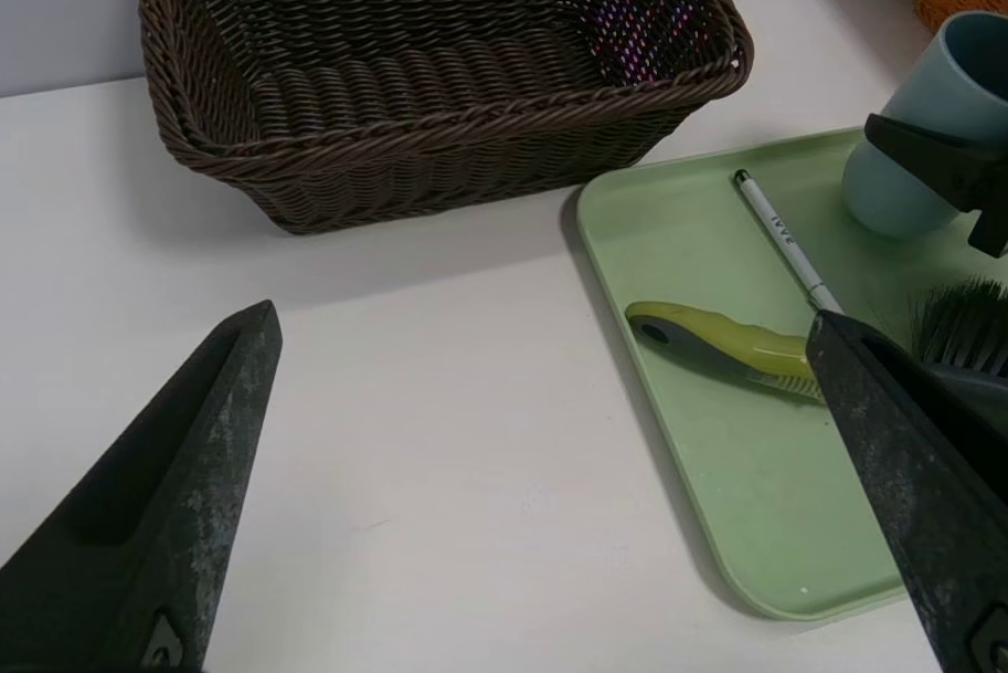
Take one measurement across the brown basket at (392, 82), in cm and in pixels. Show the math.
True size ≈ 28.2 cm
Edge pixels: (149, 90), (734, 90)
Size in pixels = 734 - 149 = 585 px
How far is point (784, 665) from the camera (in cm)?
31.0
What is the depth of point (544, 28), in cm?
49.5
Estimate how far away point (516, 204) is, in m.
0.434
